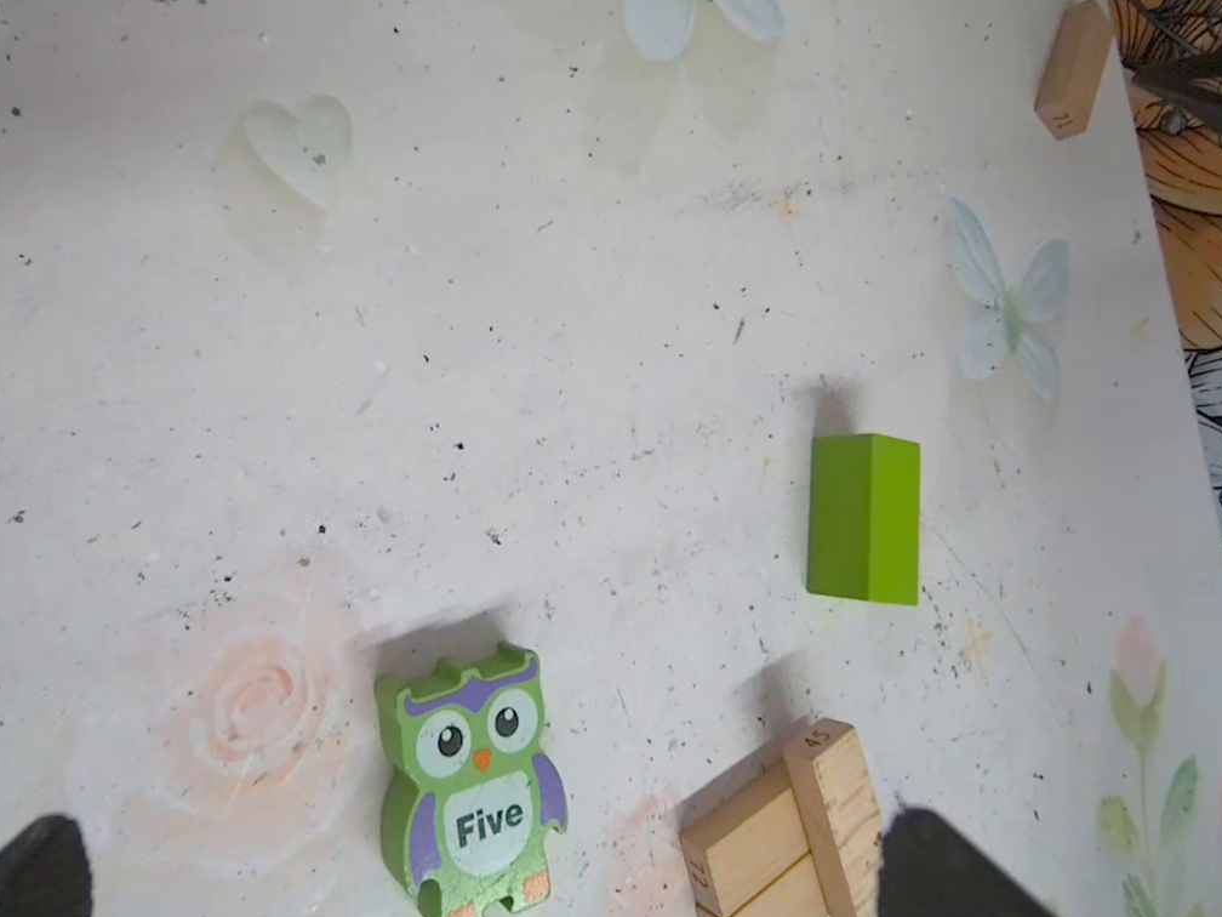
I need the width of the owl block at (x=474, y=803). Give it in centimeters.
Close to 5.4 centimeters.

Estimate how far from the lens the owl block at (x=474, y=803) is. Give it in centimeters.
Approximately 24.0 centimeters.

